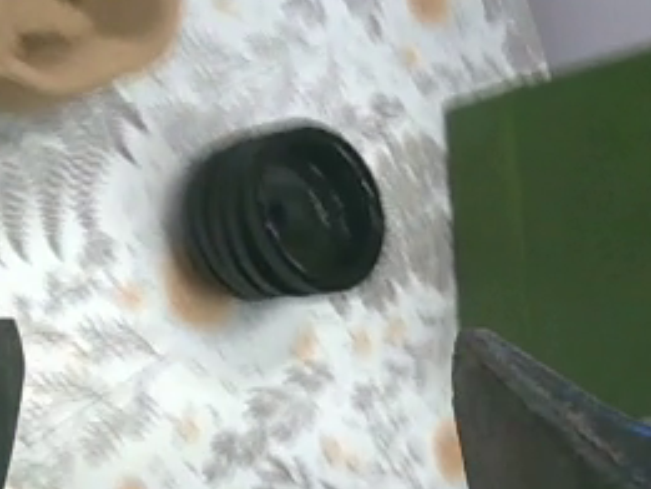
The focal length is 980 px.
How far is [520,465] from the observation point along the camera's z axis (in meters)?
0.117

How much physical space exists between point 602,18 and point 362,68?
23.6cm

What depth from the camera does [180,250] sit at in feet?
1.689

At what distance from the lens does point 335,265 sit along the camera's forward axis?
1.625ft

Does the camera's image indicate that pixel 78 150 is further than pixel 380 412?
No

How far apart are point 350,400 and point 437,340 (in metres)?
0.086

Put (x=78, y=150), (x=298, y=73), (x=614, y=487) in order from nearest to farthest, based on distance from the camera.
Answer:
(x=614, y=487), (x=78, y=150), (x=298, y=73)

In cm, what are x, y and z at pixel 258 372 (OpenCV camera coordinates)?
(-3.8, 7.1, 53.9)

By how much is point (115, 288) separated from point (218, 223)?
0.063 meters

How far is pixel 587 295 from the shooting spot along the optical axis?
1.902ft

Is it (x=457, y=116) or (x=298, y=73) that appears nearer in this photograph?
(x=298, y=73)

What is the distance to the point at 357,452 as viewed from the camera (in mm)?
581

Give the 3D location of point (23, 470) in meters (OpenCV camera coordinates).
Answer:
(-0.139, 0.104, 0.441)

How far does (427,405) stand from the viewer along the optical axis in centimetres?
62.5

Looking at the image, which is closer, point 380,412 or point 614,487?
point 614,487

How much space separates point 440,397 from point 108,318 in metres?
0.244

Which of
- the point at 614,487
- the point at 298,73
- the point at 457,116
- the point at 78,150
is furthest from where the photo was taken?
the point at 457,116

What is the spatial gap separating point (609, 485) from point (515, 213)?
540 millimetres

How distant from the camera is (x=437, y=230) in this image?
2.139 ft

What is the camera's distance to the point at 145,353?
19.39 inches

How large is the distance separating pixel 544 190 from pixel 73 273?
29.2 cm

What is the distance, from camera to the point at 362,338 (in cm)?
59.5

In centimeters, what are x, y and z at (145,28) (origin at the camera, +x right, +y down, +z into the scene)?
(-7.9, -9.5, 42.5)
